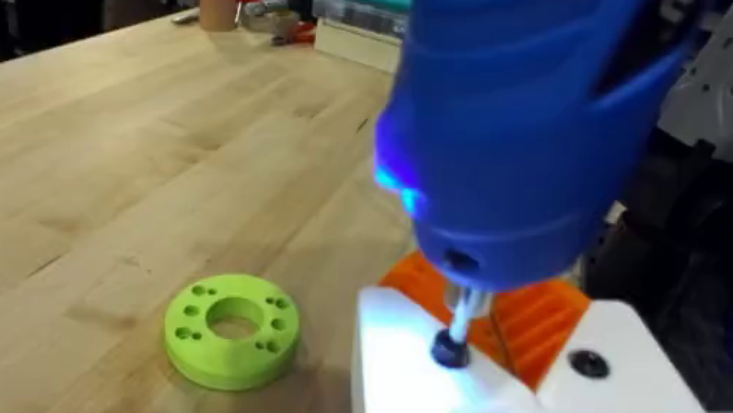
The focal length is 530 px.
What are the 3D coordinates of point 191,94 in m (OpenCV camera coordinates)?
(-0.208, -0.133, 0.621)

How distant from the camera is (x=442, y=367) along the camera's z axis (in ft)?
0.316

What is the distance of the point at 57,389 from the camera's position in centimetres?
28.9

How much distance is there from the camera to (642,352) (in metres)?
0.098

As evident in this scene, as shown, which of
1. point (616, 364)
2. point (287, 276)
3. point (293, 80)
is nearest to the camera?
point (616, 364)

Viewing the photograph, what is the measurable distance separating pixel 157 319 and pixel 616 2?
341 millimetres

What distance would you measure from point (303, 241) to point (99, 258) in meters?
0.157

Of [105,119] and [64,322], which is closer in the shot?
[64,322]

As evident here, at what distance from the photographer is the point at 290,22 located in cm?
83.8

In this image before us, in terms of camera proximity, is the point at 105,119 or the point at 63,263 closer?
the point at 63,263

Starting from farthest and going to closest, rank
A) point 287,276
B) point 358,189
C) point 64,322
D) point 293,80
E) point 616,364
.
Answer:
point 293,80, point 358,189, point 287,276, point 64,322, point 616,364

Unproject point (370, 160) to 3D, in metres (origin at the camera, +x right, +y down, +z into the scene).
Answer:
(0.003, -0.050, 0.573)

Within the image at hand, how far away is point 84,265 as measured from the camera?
368 mm

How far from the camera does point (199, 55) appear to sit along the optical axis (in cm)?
72.3

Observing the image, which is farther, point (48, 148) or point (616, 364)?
point (48, 148)

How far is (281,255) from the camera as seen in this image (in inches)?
16.55

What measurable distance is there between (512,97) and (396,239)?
39.1 cm

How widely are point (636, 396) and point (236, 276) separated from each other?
31.6cm

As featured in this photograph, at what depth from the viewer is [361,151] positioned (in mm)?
585

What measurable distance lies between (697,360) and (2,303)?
5.956 ft

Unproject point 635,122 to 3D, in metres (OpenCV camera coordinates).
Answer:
(0.040, -0.012, 0.082)

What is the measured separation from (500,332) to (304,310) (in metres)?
0.277

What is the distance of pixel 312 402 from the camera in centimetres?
32.0
